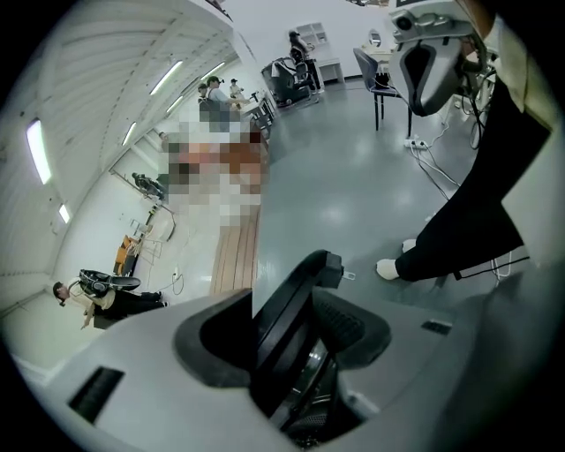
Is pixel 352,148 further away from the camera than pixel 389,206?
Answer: Yes
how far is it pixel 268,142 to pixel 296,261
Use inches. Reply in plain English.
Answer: Estimated: 69.1 in.
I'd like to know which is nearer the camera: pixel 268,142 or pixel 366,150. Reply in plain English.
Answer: Pixel 366,150 is nearer the lens.
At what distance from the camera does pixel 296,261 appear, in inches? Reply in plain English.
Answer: 30.9 in, roughly.
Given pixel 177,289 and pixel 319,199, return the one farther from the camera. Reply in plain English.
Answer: Pixel 177,289.
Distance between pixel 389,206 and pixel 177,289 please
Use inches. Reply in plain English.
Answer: It's about 102.1 in.
